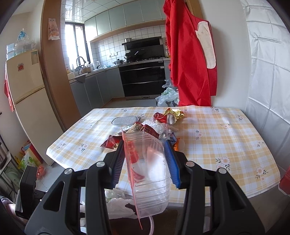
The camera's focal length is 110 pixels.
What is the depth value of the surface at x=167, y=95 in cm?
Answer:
134 centimeters.
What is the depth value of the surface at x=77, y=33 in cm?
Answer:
183 centimeters.
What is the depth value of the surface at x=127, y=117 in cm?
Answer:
66 centimeters.
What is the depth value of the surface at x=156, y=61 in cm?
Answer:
185 centimeters.
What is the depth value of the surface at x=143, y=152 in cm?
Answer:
11 centimeters.
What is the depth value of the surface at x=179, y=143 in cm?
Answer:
43 centimeters.
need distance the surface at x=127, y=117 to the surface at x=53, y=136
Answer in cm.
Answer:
111 centimeters.
